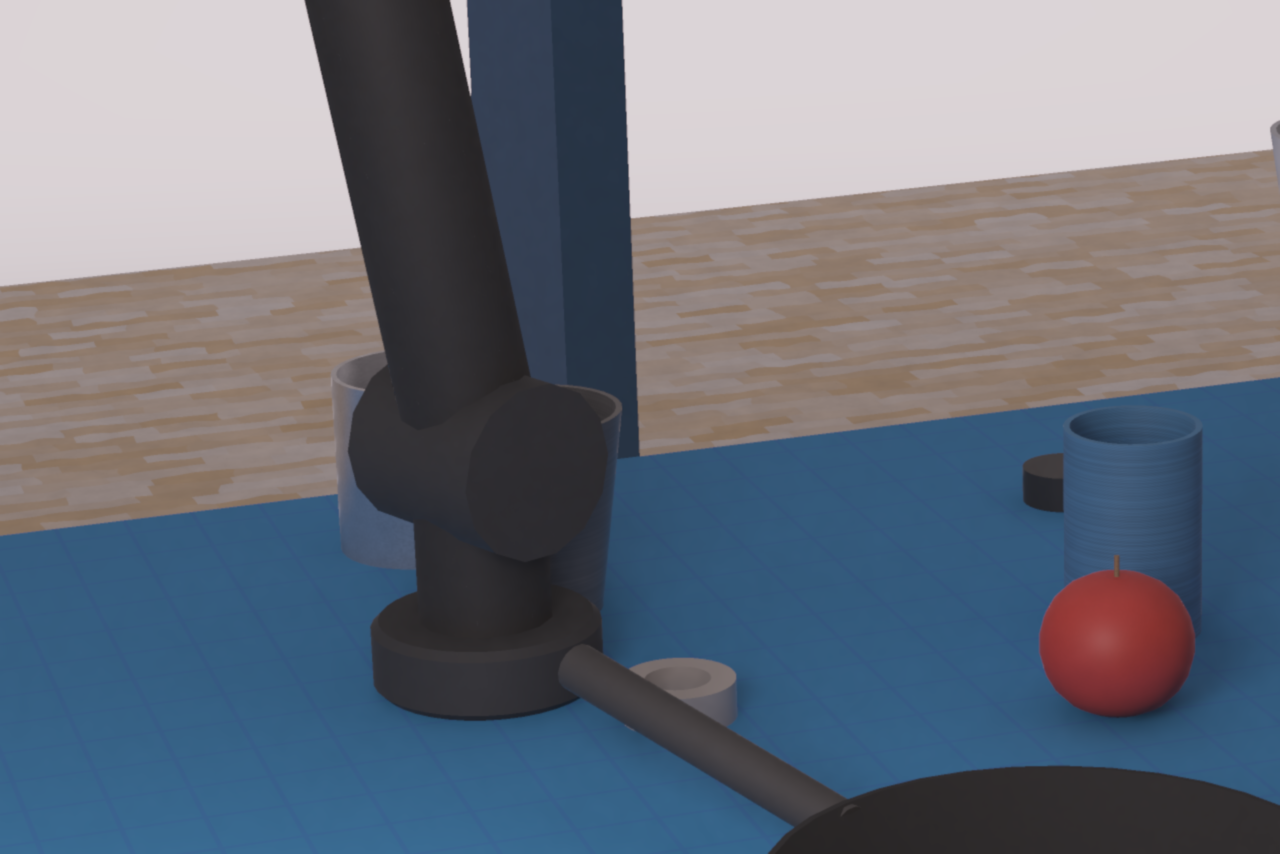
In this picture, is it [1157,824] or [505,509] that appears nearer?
[1157,824]

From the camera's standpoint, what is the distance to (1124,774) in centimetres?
172.9

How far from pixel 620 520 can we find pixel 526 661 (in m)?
0.30

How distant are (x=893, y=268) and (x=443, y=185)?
4515 mm

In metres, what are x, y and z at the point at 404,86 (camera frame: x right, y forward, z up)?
(-0.107, 1.845, 0.155)

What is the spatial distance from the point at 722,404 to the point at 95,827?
3.87m

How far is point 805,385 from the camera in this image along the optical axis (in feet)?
18.88

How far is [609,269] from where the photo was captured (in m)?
4.52

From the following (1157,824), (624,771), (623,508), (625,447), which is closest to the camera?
(1157,824)

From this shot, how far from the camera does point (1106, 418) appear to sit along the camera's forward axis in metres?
2.03

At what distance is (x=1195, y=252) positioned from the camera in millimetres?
6381

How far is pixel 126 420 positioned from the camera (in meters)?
5.71

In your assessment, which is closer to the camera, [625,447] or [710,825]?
[710,825]

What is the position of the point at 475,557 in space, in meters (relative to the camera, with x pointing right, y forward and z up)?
(-0.079, 1.936, -0.062)

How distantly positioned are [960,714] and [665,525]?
33.0 cm

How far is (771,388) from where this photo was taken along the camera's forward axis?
5746 millimetres

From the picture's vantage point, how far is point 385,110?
184.9 centimetres
